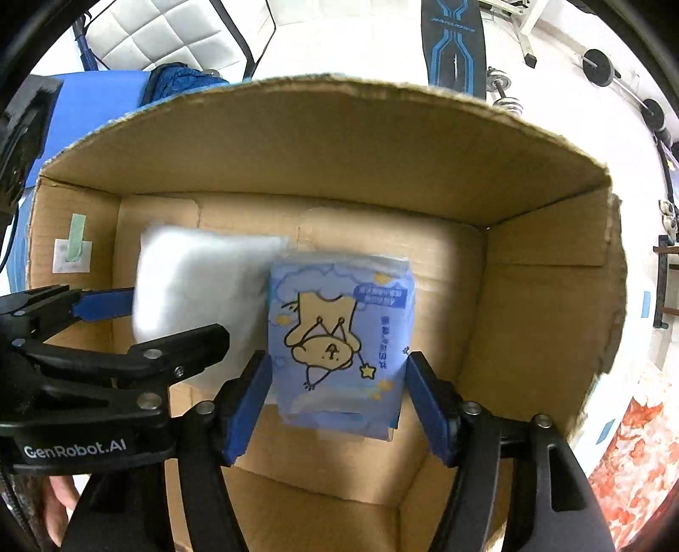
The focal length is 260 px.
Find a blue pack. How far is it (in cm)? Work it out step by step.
Pixel: (339, 335)
Edge pixels: (268, 338), (408, 350)
Size in pixels = sqrt((408 - 268)^2 + (350 - 338)^2) = 141 px
Real size ≈ 6.9 cm
Distance from the camera = focal length * real size / size in pixels = 260 * 6.9 / 141 = 12.7 cm
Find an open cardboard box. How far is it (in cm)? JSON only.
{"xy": [547, 297], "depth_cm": 7.6}
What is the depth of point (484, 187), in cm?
8.4
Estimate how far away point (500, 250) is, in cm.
11.9
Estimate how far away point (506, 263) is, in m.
0.113
